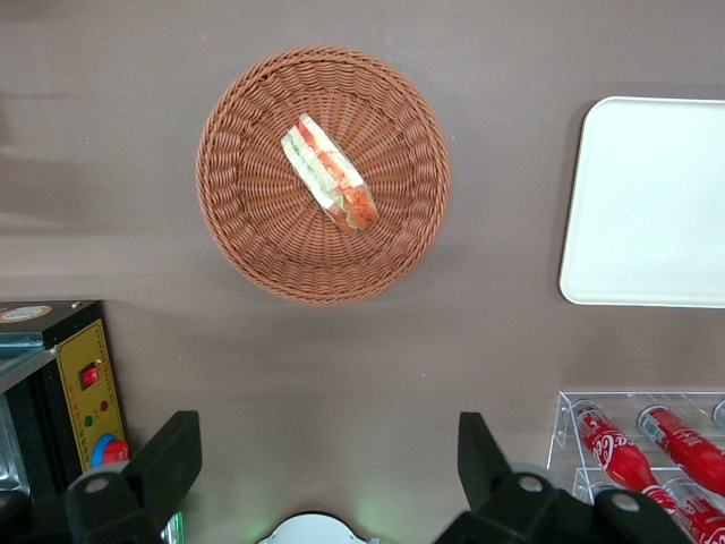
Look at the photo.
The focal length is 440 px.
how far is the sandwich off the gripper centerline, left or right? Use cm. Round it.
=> Left 2 cm.
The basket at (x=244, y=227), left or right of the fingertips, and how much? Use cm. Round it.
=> Left 14 cm.
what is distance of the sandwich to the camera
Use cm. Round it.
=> 45 cm.
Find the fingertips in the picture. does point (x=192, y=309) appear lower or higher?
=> Higher.
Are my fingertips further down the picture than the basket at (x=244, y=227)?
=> Yes.
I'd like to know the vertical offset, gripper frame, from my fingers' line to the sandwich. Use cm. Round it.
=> Up 11 cm.
